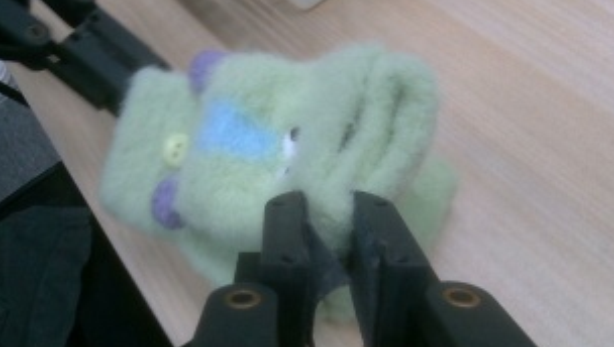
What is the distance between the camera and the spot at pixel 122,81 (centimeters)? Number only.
15.4
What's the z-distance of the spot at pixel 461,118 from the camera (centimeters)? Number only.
19.2
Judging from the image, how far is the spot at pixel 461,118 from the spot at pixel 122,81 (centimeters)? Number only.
13.7
